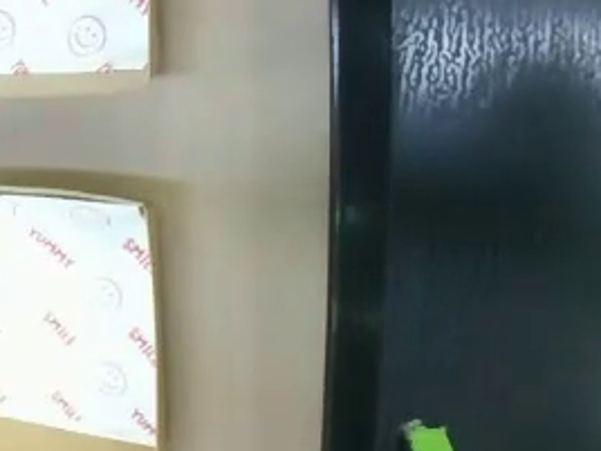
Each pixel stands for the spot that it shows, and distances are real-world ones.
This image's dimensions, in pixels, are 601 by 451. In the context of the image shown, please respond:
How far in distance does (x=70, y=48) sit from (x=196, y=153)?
73 millimetres

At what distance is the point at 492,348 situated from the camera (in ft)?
1.073

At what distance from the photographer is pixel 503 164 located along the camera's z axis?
30.7cm

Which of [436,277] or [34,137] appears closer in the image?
[436,277]

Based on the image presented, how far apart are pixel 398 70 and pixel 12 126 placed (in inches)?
6.97

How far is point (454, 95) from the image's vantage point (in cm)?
30.4

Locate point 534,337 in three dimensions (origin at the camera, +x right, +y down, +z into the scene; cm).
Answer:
(9.7, 4.5, 32.2)

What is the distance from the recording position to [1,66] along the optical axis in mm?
347

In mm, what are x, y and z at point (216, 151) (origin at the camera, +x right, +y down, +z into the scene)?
(-35, -31, 337)

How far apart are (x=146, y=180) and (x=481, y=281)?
14.8 centimetres

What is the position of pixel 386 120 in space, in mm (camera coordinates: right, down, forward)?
(34, -40, 311)

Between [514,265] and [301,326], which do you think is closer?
[514,265]

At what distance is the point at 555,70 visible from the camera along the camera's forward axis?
0.294 metres

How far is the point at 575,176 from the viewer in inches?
11.90

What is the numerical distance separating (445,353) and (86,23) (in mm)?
206

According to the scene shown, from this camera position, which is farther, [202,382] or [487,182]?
[202,382]

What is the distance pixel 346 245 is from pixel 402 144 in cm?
4.5

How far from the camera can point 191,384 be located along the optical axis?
14.58 inches

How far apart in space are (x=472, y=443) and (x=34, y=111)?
0.798 feet

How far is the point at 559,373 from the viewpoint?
324 millimetres

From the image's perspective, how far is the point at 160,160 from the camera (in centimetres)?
34.4
